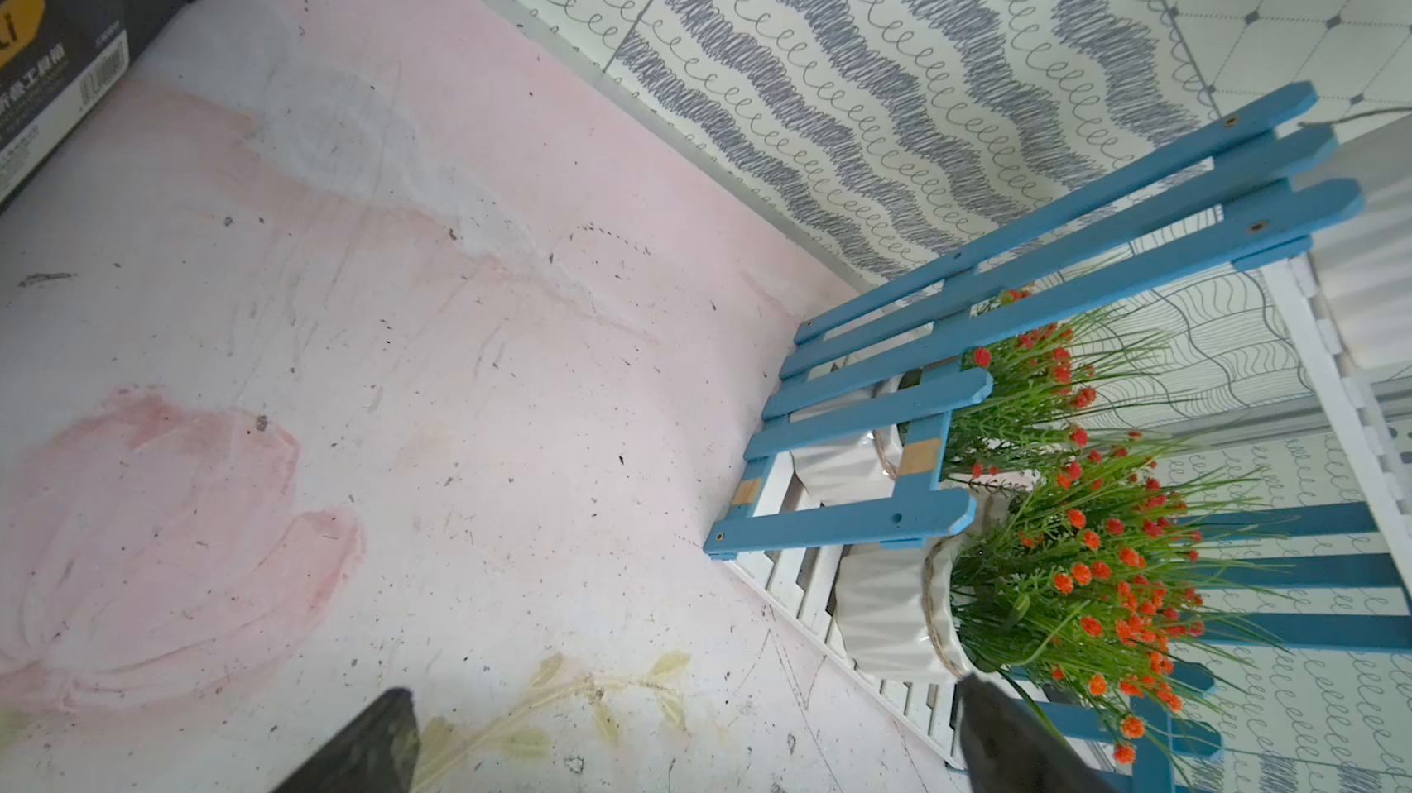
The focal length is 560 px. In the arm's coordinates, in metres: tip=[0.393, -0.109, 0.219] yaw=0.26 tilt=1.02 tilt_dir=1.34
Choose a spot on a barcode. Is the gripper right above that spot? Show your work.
Barcode: at (97, 80)
Going straight down, the gripper lands at: (413, 675)
Error right in the image ≈ -0.151 m
Error up in the image ≈ 0.198 m
Image right, in the arm's axes = (cos(yaw), sin(yaw)) = (cos(0.26), sin(0.26)) = (0.966, 0.257)
Image up, in the arm's axes = (-sin(yaw), cos(yaw)) = (-0.257, 0.966)
Move = error right × image right + error up × image up = -0.151 × (0.966, 0.257) + 0.198 × (-0.257, 0.966) = (-0.197, 0.152) m
Target = tip + move = (0.393, -0.109) + (-0.197, 0.152) = (0.196, 0.043) m
Distance to move = √((-0.197)² + 0.152²) = 0.249 m
Lined up (within 0.02 m)? 0.249 ≥ 0.02, so no
